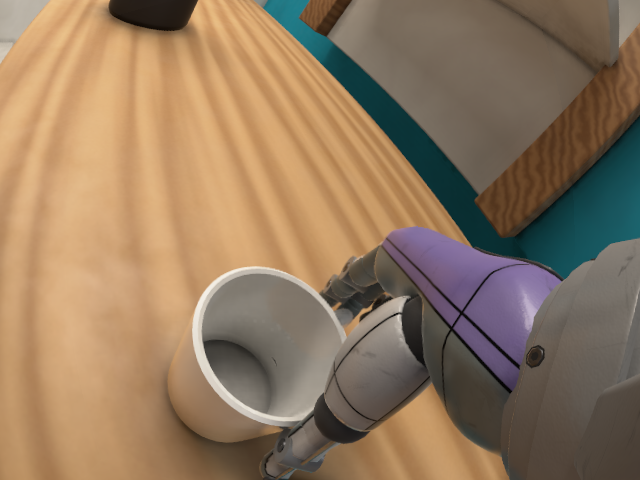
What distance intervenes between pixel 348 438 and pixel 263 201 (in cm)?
27.8

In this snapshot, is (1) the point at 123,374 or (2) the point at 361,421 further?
(1) the point at 123,374

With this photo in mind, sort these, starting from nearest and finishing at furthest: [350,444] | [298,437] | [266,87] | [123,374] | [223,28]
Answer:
1. [298,437]
2. [123,374]
3. [350,444]
4. [266,87]
5. [223,28]

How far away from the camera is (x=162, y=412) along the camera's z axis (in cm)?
16.3

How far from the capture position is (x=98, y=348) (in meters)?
0.16

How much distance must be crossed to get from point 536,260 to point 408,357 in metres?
1.07

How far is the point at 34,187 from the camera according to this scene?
0.628 ft

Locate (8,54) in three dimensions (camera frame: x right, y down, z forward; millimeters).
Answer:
(-423, -252, 239)

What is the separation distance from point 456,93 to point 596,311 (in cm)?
123.3

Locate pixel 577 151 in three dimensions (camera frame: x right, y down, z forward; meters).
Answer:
(0.700, -0.241, 0.664)

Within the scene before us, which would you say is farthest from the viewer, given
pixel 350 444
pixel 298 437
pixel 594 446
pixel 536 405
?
pixel 350 444

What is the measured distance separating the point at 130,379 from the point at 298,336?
11.1 centimetres

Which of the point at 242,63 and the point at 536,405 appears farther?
the point at 242,63

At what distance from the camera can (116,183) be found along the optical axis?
9.68 inches

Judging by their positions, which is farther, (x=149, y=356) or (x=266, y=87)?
(x=266, y=87)

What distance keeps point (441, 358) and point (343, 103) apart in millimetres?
758

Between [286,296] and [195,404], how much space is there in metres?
0.08

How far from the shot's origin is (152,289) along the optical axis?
0.21m

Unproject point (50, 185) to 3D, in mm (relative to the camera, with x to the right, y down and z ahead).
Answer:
(-225, -45, 202)

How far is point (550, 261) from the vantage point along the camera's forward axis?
0.87 m

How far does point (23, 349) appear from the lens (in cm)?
13.0

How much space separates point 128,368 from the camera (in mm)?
167

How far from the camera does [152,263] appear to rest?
22.4 cm
